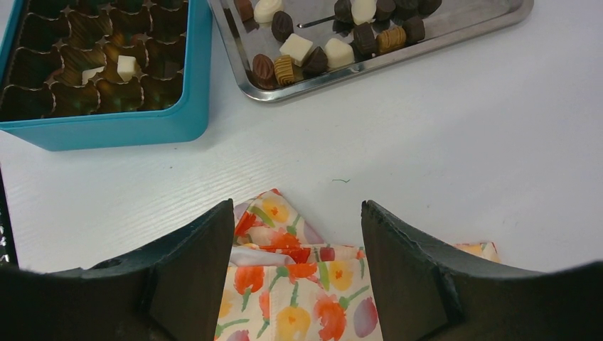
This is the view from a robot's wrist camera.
Prompt: how far ahead of the gripper tips is the white chocolate at [296, 47] along its axis
Roughly is fine.
Response: 228 millimeters

Prompt: How far in the gripper's pointing direction does the steel tray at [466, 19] lie beyond the fingertips? Roughly is fine.
Response: 280 millimeters

Prompt: Give me the side offset to the partly teal box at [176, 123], measured from the fingertips. Roughly is fine.
Response: Left: 113 millimeters

